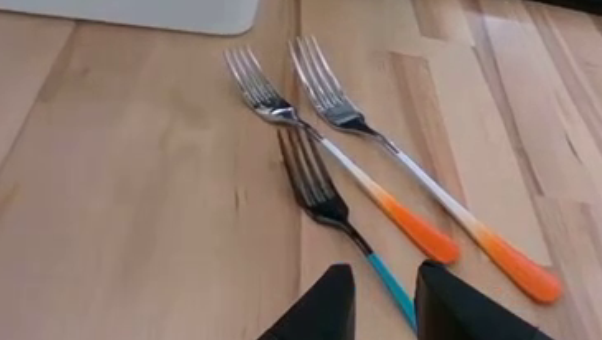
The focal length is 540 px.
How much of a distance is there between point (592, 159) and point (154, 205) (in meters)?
0.277

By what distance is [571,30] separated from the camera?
470 mm

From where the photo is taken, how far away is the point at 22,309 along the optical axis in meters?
0.208

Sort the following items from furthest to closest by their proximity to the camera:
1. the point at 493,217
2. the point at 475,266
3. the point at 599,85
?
1. the point at 599,85
2. the point at 493,217
3. the point at 475,266

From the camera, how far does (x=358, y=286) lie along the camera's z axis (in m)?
0.241

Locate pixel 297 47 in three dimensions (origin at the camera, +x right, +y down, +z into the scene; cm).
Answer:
(-0.1, -8.2, 36.6)

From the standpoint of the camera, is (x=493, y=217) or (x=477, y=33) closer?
(x=493, y=217)

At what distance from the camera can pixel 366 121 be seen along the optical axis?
0.325 m

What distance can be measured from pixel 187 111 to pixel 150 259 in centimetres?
9.9

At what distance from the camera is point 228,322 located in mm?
218

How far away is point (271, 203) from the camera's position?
0.872 ft

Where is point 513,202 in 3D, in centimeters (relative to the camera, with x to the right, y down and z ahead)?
(12.2, 1.9, 29.8)

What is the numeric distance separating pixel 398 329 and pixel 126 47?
0.751 feet

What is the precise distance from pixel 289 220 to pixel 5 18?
0.697 ft

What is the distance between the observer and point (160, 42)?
34.1 cm

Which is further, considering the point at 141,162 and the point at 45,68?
the point at 45,68

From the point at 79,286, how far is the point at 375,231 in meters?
0.135

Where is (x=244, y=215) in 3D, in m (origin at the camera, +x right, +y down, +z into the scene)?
(-0.026, 0.022, 0.258)

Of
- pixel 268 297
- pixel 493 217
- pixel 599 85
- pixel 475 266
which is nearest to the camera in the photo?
pixel 268 297

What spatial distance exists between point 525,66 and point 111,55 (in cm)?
29.7

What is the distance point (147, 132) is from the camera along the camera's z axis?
0.936 ft

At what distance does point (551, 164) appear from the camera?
1.081 ft

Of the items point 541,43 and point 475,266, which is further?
point 541,43
